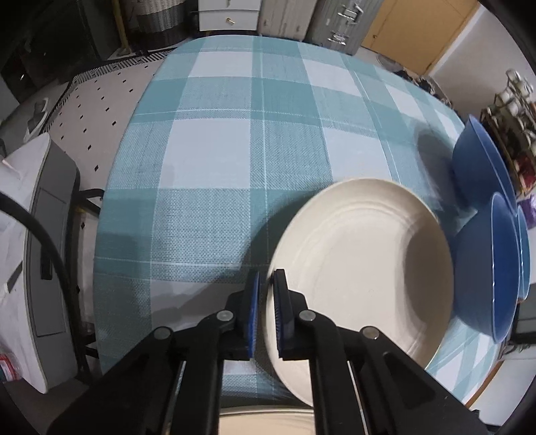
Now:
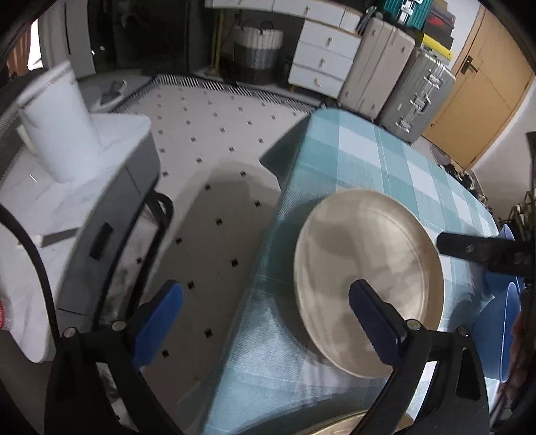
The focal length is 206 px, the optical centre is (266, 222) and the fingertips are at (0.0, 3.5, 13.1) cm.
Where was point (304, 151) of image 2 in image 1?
[144, 99]
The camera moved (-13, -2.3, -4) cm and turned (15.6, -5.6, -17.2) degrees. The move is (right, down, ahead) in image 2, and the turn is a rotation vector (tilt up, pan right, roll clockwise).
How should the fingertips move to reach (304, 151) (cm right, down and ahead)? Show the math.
Same point in image 1: (144, 99)
Lens distortion: too large to triangulate
Estimated depth ~ 25.5 cm
Right of the camera ~ 5.0 cm
Down from the camera ~ -9.3 cm
From the fingertips = (right, down, depth) - fingertips = (5.0, -9.3, 25.5) - (0.0, 3.5, 13.1) = (5.0, -12.8, 12.4) cm
Between the fingers? no
